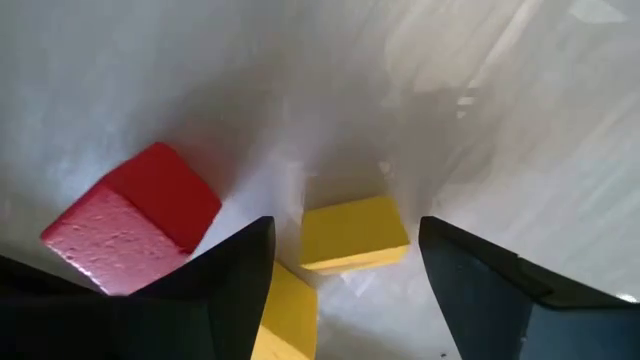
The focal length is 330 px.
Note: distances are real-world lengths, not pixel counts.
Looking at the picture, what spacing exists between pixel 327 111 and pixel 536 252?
94 mm

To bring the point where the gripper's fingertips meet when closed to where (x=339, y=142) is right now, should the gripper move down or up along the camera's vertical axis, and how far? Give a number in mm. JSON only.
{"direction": "up", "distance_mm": 31}

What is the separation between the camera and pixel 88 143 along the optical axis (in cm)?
11.2

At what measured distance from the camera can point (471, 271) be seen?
79mm

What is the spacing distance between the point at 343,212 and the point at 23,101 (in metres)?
0.113

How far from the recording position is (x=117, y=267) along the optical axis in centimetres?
9.1

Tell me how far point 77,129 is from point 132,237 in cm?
5.1

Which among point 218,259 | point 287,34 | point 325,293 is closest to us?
point 218,259

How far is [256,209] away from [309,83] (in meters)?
0.049

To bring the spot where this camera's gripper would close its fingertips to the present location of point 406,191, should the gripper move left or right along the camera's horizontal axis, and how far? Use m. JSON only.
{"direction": "right", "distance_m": 0.020}

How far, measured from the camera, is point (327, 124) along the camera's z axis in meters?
0.105

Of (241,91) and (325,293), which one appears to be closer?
(241,91)

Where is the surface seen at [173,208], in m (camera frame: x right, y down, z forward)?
(-0.043, 0.008, 0.096)

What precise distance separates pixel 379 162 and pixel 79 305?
90mm

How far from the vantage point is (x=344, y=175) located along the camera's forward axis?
0.368 ft

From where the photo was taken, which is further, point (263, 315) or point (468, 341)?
point (263, 315)

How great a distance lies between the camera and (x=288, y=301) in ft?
0.383

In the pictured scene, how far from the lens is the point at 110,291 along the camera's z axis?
9.4 centimetres

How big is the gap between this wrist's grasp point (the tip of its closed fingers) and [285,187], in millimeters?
28

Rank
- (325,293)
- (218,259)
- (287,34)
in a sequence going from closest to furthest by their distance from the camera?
1. (218,259)
2. (287,34)
3. (325,293)

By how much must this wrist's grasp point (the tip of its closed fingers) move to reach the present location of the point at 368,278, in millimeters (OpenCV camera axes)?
(9, 20, 18)

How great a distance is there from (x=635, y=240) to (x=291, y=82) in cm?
13.4

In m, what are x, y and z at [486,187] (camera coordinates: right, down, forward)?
(0.058, 0.002, 0.111)

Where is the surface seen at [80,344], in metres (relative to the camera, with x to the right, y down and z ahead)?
(-0.027, 0.019, 0.037)

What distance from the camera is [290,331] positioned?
109 mm

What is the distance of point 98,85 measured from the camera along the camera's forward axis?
0.342ft

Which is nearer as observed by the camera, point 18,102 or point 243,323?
point 243,323
